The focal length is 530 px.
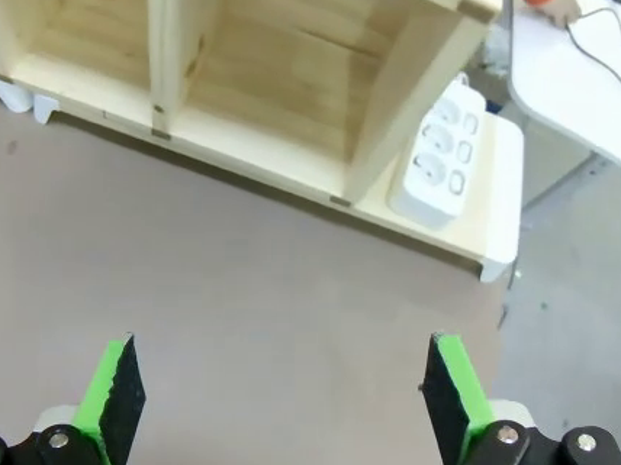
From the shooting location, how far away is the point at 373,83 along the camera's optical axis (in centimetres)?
57.2

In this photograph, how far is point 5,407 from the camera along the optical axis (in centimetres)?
42.2

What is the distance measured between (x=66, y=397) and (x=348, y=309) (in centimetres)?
29.8

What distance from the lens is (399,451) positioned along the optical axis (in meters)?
0.51

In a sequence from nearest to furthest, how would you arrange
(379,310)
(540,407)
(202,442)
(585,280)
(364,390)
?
(202,442) < (364,390) < (379,310) < (540,407) < (585,280)

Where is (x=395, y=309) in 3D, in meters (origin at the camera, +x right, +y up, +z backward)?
(0.092, -0.083, -0.560)

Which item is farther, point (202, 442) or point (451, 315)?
point (451, 315)

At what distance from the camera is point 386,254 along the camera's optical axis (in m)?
0.58

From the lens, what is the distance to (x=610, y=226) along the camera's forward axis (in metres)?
1.89

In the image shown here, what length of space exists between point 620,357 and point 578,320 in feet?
0.83

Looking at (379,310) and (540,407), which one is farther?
(540,407)

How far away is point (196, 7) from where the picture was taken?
1.330 feet

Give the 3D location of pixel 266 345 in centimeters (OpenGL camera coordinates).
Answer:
(-4.3, -11.2, -51.2)

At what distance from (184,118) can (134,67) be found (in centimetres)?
8.3

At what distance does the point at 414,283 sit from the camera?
0.58 m

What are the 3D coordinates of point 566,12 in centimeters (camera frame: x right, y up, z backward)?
(48.7, 40.3, -84.3)

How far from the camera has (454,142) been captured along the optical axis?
54.9 cm

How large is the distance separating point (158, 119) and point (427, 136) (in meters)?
0.28

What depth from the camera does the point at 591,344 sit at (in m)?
1.67

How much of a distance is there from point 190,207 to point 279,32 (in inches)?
8.72

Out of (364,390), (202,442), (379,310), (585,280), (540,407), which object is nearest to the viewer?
(202,442)

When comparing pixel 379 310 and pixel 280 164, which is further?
pixel 379 310

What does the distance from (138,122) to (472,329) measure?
0.42 meters
